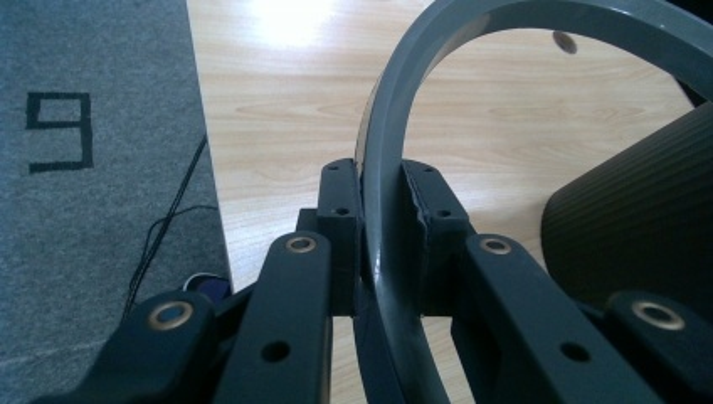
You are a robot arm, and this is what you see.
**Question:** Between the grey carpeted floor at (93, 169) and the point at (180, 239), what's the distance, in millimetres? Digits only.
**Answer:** 261

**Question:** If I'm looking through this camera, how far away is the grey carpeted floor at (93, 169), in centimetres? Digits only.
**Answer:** 84.5

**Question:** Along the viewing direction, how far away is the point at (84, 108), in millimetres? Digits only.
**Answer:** 892

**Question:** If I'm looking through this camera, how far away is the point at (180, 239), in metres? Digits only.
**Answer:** 0.853

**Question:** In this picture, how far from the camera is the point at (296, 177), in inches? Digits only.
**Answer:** 12.4

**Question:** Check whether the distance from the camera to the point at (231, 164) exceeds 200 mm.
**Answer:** Yes.

